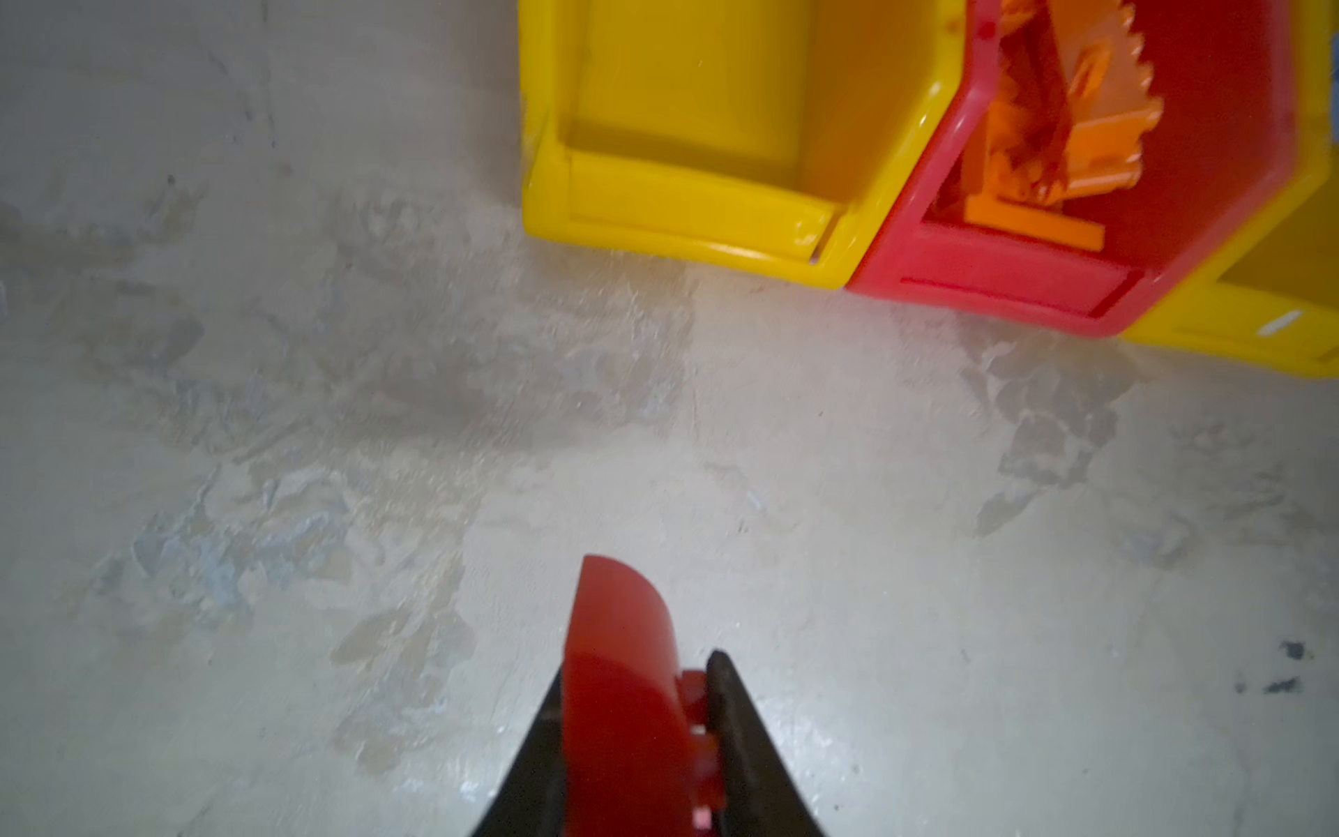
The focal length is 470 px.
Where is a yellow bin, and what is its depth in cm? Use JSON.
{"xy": [732, 126], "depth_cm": 20.0}
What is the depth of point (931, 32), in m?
0.132
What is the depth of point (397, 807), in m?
0.169
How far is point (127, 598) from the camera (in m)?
0.160
